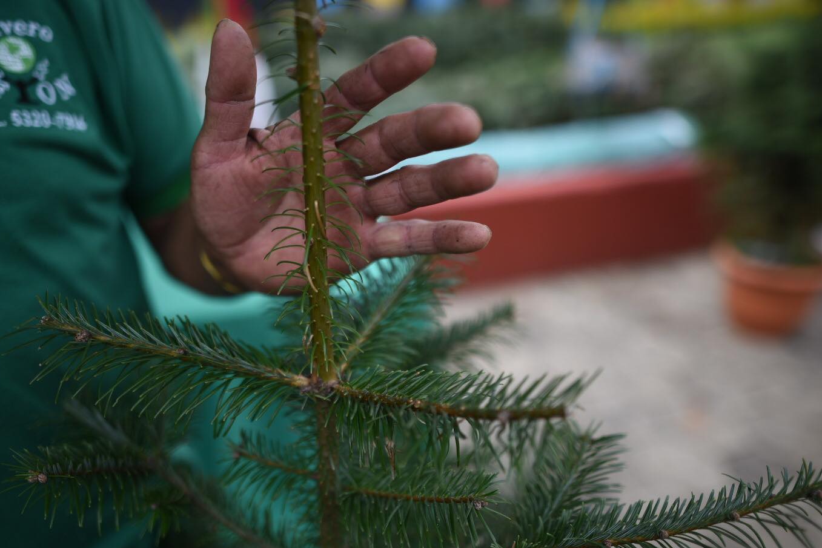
Which sits closer to the camera, the terracotta flower pot or point (231, 115), in this frame?
Answer:
Point (231, 115)
What's the camera depth reading for the fir tree branch @ (674, 535), in cm?
Answer:
39.0cm
What depth does the camera see point (712, 470) at, in cm?
Answer:
131.9cm
